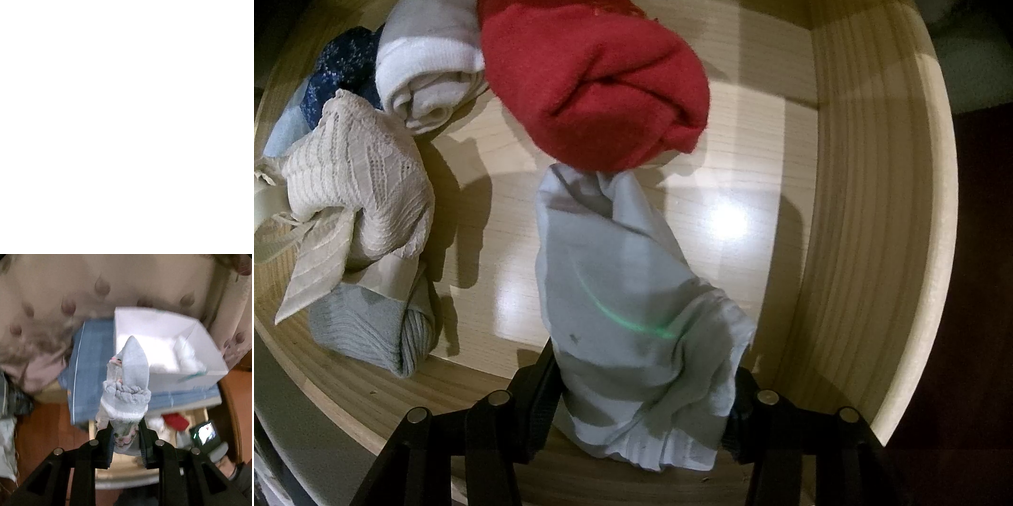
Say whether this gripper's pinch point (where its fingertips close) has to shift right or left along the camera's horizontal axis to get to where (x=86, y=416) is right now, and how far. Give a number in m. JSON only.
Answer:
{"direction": "left", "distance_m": 0.097}

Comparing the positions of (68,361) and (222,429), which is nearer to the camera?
(222,429)

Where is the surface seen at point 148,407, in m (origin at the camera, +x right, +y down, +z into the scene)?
(0.058, 0.071, 0.294)

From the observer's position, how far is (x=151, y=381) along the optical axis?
0.832 feet

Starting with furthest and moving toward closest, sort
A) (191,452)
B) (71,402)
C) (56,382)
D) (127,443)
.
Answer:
(56,382)
(71,402)
(127,443)
(191,452)

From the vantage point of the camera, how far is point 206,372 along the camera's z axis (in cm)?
23.4

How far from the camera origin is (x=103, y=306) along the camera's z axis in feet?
1.294

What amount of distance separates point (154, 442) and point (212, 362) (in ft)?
1.169

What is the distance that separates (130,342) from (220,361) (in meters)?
0.320

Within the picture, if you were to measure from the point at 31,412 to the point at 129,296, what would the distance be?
0.961 meters

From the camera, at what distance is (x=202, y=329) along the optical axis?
0.331 meters

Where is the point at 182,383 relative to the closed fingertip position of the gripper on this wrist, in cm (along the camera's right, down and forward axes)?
(14.0, -3.6, 14.6)

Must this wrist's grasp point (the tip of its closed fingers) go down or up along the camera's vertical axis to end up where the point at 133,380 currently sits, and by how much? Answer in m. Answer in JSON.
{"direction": "up", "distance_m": 0.042}

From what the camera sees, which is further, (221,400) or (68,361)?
(68,361)

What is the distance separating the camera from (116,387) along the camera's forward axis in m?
0.102

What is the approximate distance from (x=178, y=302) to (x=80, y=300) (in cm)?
35.8

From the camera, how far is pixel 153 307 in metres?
0.384

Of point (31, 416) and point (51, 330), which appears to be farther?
point (31, 416)

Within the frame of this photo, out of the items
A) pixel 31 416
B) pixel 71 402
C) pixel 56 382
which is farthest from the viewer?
pixel 31 416

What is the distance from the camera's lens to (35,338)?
1.364ft

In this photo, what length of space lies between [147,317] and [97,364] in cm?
22.5

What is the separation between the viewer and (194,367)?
319 millimetres

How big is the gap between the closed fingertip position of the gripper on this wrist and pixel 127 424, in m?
0.031

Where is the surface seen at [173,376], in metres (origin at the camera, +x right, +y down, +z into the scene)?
(0.100, -0.009, 0.238)

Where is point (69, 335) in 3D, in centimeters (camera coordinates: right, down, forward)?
(-26.6, -21.3, 49.0)

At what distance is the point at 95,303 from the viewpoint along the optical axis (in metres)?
0.371
